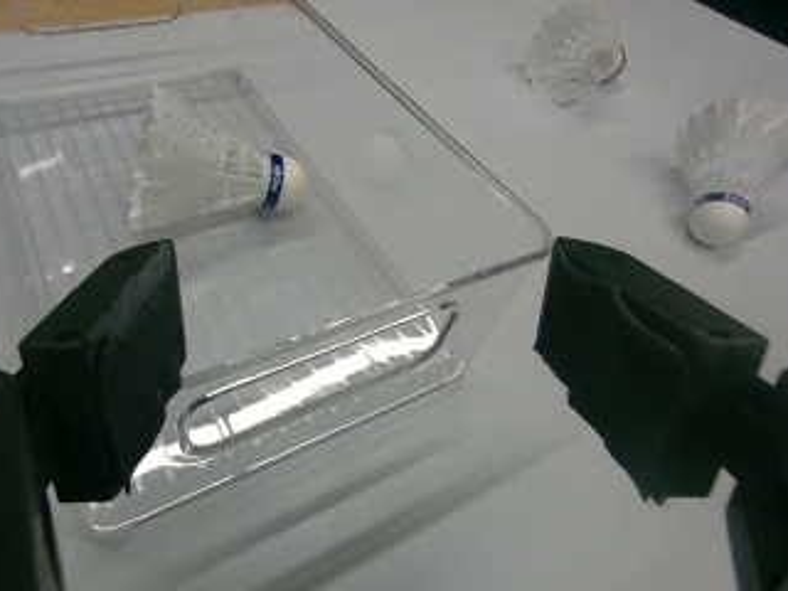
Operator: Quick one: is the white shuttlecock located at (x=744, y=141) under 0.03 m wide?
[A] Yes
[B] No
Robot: [B] No
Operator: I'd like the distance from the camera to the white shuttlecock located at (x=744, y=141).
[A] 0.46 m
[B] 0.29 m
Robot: [B] 0.29 m
